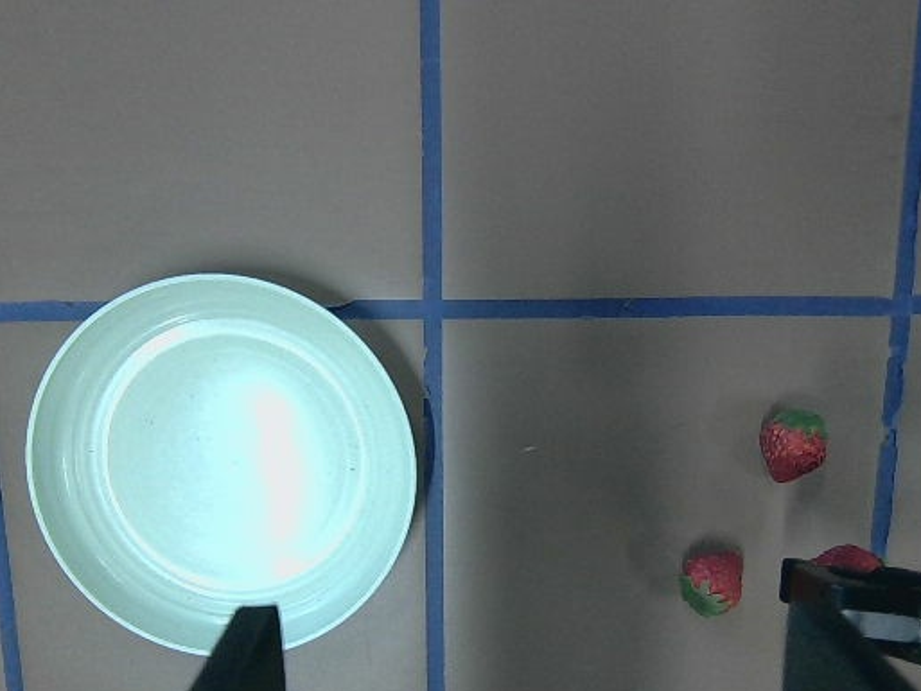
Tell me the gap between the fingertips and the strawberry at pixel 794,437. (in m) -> Close to 0.290 meters.
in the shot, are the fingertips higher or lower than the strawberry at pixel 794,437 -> In the shot, the fingertips appear lower than the strawberry at pixel 794,437.
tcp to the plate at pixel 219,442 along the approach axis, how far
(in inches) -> Estimated 10.8 inches.
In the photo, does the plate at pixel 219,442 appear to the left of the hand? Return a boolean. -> true
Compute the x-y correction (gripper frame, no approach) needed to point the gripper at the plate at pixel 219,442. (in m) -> Move 0.149 meters left and 0.028 meters down.
